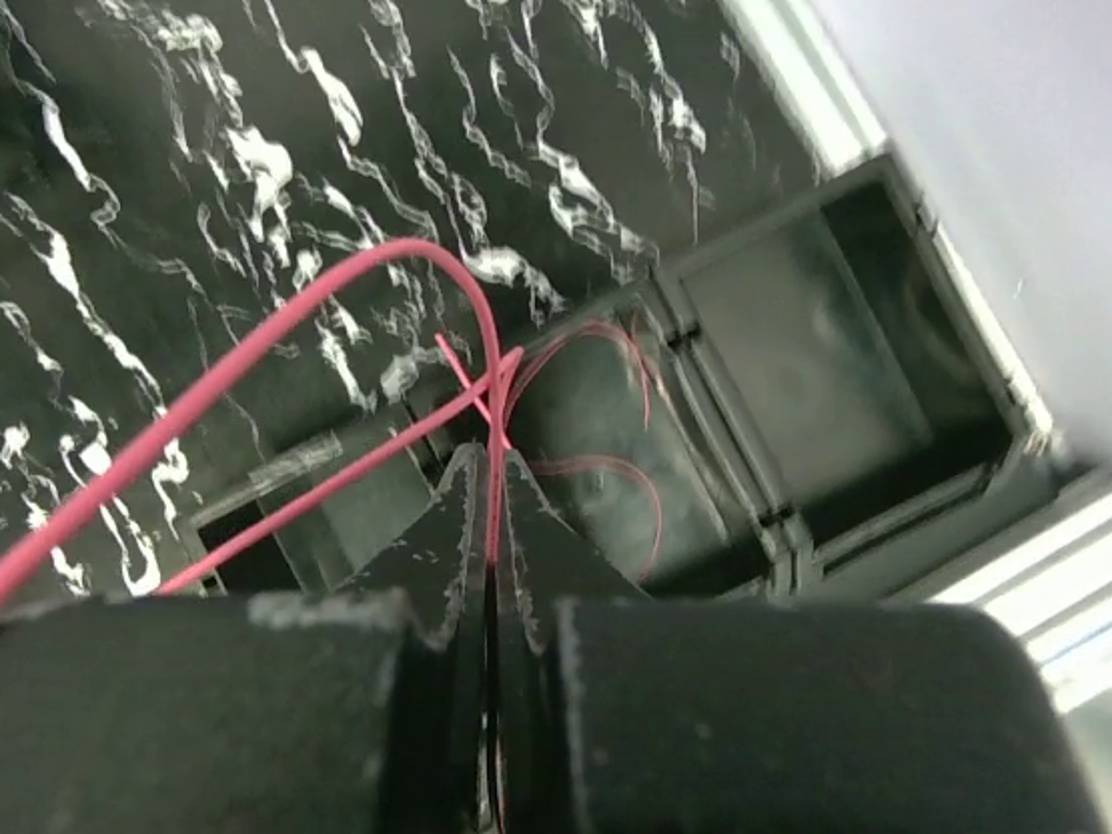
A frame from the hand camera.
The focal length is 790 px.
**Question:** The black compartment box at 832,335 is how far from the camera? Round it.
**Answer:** 0.42 meters

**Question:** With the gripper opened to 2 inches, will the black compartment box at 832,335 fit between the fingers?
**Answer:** no

